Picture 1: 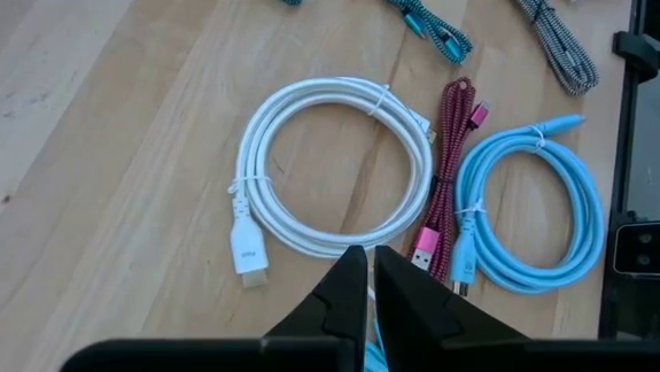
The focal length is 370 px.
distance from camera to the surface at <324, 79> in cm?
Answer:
26.2 centimetres from the camera.
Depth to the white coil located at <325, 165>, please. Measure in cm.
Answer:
It's 26.3 centimetres away.
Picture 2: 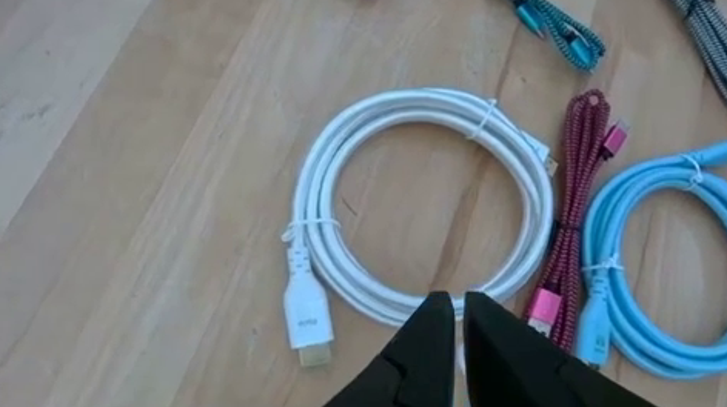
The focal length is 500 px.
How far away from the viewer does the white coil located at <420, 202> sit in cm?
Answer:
About 26.6 centimetres from the camera.
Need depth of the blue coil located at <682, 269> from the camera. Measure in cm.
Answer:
Close to 28.7 centimetres.
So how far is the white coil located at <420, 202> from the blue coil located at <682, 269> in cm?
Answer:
Looks like 17.1 centimetres.
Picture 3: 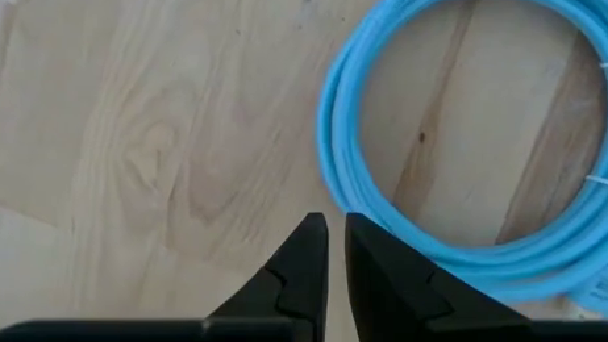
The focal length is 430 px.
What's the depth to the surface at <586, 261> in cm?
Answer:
Close to 16.5 centimetres.
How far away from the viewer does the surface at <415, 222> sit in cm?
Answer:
Maybe 18.8 centimetres.
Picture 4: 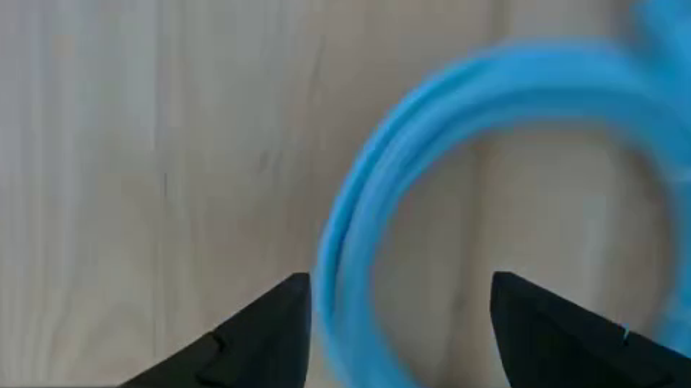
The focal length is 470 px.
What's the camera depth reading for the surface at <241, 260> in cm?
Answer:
Somewhere near 14.4 centimetres.
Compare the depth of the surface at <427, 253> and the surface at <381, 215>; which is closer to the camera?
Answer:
It's the surface at <381, 215>.
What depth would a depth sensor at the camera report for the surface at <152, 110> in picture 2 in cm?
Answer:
The surface at <152, 110> in picture 2 sits about 25.2 centimetres away.
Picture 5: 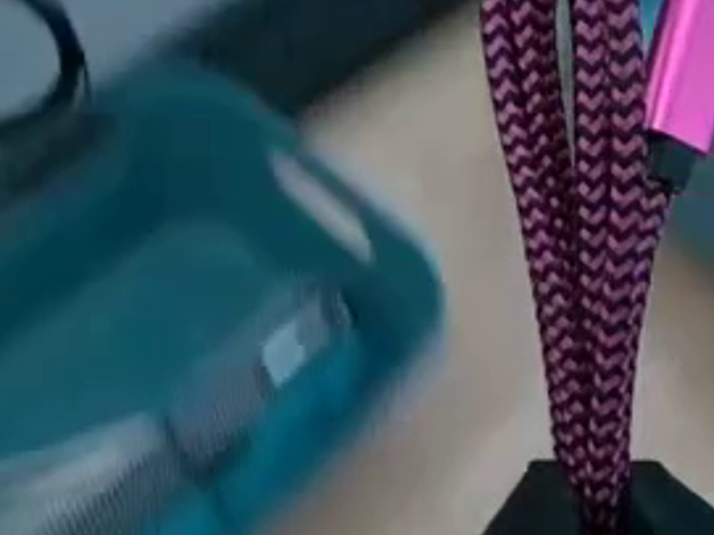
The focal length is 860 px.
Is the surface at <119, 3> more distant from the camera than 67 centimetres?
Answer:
Yep.
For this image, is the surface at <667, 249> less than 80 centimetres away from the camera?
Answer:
Yep.
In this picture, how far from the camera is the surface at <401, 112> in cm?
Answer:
About 41.7 centimetres.
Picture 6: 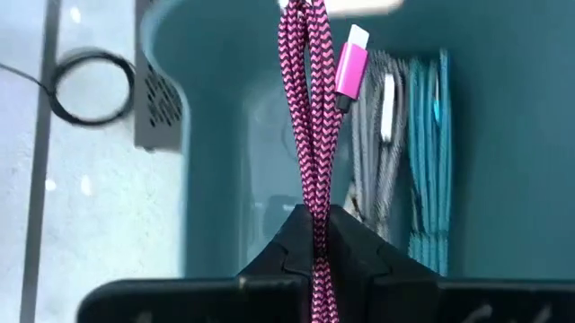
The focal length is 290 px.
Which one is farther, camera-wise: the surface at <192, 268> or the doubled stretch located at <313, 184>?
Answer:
The surface at <192, 268>, I'd say.
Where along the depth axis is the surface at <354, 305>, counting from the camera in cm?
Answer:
It's about 6.8 centimetres away.
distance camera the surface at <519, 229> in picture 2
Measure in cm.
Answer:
That's 27.3 centimetres.
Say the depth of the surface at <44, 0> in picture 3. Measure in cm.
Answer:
I'd estimate 18.4 centimetres.
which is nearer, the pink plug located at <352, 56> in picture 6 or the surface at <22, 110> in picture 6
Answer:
The pink plug located at <352, 56> in picture 6 is closer.
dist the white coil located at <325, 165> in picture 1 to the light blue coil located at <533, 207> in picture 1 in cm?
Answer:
Straight line: 17.9 centimetres.
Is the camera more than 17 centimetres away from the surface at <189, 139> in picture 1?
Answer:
Yep.
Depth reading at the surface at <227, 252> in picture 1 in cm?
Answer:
The camera is 23.3 centimetres from the surface at <227, 252> in picture 1.
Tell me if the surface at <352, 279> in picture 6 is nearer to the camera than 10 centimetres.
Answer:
Yep.
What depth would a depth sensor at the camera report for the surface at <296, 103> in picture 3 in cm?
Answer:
Roughly 18.4 centimetres from the viewpoint.
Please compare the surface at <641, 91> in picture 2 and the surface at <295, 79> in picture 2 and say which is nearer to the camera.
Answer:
The surface at <295, 79> in picture 2 is nearer.
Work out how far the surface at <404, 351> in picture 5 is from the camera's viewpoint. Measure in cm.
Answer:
It's roughly 30.6 centimetres from the lens.
